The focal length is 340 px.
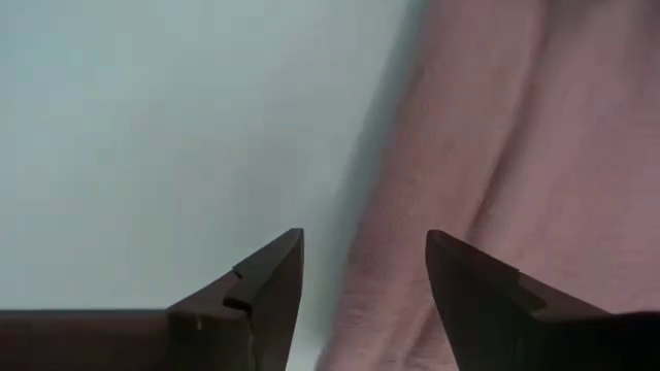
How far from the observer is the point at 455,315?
0.085m

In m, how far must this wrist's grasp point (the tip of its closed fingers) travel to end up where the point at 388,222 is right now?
0.073

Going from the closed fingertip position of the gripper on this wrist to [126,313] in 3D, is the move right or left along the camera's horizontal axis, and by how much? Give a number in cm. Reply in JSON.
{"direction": "left", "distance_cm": 3.2}

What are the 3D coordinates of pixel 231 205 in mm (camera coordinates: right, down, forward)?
(-53, 10, 178)

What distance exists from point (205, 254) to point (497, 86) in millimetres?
182

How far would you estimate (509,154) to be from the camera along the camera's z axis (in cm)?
18.7

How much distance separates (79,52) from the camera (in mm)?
170

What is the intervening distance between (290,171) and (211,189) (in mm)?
42

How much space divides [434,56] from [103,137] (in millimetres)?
180

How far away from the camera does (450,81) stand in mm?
180

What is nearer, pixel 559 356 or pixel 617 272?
pixel 559 356

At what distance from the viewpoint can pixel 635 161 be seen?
20.0 centimetres

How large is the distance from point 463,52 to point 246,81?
0.119 meters

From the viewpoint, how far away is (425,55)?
18.2 cm

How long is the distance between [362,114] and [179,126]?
3.86 inches

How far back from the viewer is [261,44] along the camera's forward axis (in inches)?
7.17

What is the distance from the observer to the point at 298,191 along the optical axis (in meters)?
0.182

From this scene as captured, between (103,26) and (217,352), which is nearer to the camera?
(217,352)

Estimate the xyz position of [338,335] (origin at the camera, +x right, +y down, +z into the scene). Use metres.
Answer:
(0.004, 0.080, 0.179)

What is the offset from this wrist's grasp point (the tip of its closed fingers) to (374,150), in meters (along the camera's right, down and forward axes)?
(0.014, -0.038, 0.078)

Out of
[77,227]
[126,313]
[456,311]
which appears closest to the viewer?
[126,313]

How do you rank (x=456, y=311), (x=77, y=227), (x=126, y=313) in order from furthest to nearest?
(x=77, y=227), (x=456, y=311), (x=126, y=313)

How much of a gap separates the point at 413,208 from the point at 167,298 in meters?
0.137

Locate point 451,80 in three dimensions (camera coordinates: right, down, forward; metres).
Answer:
(0.065, -0.057, 0.180)

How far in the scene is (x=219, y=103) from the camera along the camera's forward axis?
17.8 centimetres

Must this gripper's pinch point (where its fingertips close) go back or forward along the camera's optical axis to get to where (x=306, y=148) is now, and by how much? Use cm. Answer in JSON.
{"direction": "forward", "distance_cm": 7.4}

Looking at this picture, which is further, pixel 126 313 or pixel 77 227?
pixel 77 227
